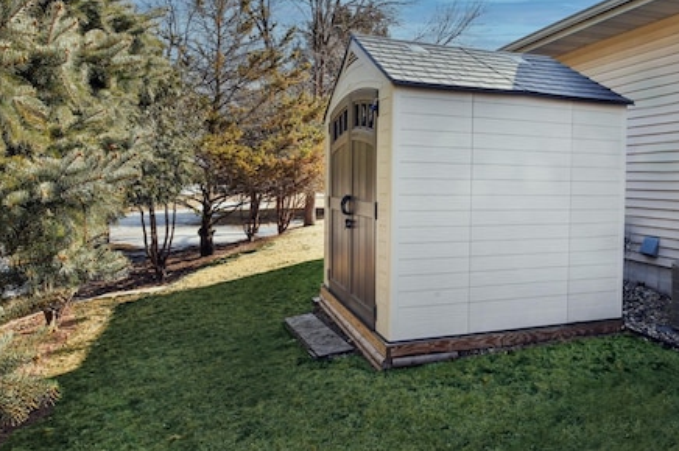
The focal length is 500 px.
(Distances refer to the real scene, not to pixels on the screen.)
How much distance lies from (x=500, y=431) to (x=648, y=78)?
16.1 ft

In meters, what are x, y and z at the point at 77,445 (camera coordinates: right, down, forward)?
(-1.50, 1.26, 3.14)

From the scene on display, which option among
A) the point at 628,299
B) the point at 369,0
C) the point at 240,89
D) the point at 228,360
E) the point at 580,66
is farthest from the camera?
the point at 369,0

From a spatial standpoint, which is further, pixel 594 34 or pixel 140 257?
pixel 140 257

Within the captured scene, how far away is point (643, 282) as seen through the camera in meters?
5.81

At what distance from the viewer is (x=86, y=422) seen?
3421 millimetres

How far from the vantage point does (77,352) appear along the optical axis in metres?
4.84

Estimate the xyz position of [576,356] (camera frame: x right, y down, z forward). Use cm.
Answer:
(190, 105, 389)

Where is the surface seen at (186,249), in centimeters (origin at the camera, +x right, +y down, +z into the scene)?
(-337, 50, 1150)

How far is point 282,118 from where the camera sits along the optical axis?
32.5 feet

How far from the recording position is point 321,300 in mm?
5683

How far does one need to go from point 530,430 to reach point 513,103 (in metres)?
2.45

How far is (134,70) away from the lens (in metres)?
5.69

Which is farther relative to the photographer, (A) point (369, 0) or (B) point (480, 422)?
(A) point (369, 0)

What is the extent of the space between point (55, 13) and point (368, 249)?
9.47ft

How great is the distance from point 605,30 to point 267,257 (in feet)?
20.3

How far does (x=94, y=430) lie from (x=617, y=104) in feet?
15.5

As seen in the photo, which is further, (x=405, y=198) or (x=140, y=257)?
(x=140, y=257)

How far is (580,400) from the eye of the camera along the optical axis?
10.6 ft

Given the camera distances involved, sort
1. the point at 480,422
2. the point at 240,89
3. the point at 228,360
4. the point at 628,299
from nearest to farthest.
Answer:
the point at 480,422 < the point at 228,360 < the point at 628,299 < the point at 240,89

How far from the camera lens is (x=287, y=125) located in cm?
996

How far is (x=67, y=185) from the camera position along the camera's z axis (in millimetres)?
3398

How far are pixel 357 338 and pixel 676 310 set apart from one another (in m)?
2.93
